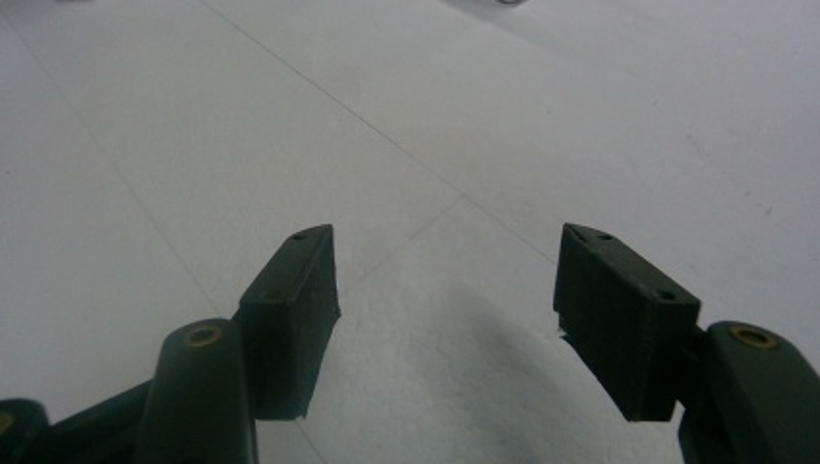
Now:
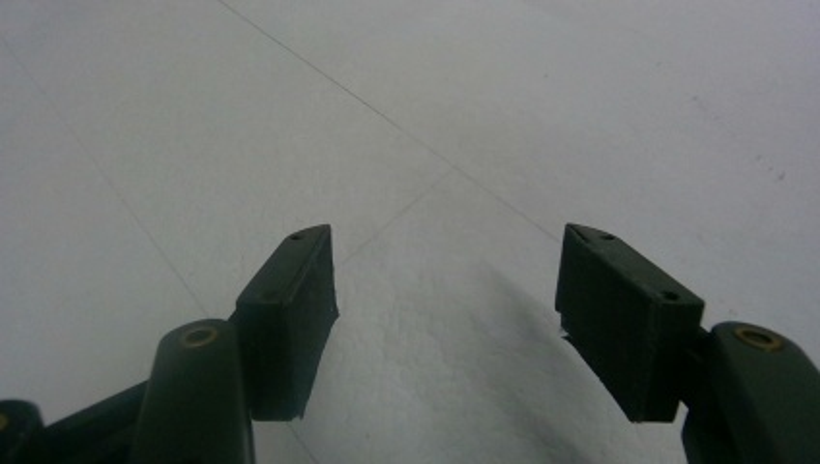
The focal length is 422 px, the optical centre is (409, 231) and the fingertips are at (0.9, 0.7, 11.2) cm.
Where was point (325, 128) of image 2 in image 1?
[342, 155]
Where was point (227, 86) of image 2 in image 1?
[250, 113]
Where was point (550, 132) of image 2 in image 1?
[552, 164]
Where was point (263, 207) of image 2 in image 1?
[283, 228]
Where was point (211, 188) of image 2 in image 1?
[234, 208]
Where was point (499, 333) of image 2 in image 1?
[504, 352]
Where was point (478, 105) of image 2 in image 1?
[486, 137]
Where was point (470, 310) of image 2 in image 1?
[477, 329]
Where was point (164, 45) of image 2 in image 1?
[192, 73]
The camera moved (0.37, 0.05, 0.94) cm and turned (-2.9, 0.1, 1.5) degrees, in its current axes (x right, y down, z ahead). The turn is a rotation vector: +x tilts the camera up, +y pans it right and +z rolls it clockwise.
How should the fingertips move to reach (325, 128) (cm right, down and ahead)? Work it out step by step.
In image 1: (342, 155)
Lens distortion: small
Corrected for the turn = (342, 155) rotated by (2.9, -0.1, -1.5) degrees = (338, 135)
Parallax in x = 338 − 325 = 13 px
Pixels from centre = 338 − 409 = -71 px
Depth = (focal length × move right − pixels from centre × move ahead) ÷ parallax = (422 × 0.37 − (-71) × 0.94) ÷ 13 = (156.14 − (-66.74)) ÷ 13 = 222.88 ÷ 13 = 17.1 cm
Right of the camera = (x − centre x) × depth ÷ focal length = (325 − 409) × 17.1 ÷ 422 = -3.4 cm
Down from the camera = (y − centre y) × depth ÷ focal length = (128 − 231) × 17.1 ÷ 422 = -4.2 cm
Offset = (right, down, depth) − fingertips = (-3.4, -4.2, 17.1) − (0.9, 0.7, 11.2) = (-4.3, -4.9, 5.9) cm
Between the fingers? no
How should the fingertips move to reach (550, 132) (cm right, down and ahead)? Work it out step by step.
In image 1: (552, 164)
Lens distortion: small
Corrected for the turn = (552, 164) rotated by (2.9, -0.1, -1.5) degrees = (550, 138)
Parallax in y = 138 − 132 = 6 px, too small to triangulate
Estimated depth ≈ 15.6 cm
Right of the camera = (x − centre x) × depth ÷ focal length = (550 − 409) × 15.6 ÷ 422 = 5.2 cm
Down from the camera = (y − centre y) × depth ÷ focal length = (132 − 231) × 15.6 ÷ 422 = -3.7 cm
Offset = (right, down, depth) − fingertips = (5.2, -3.7, 15.6) − (0.9, 0.7, 11.2) = (4.3, -4.4, 4.4) cm
Between the fingers? no
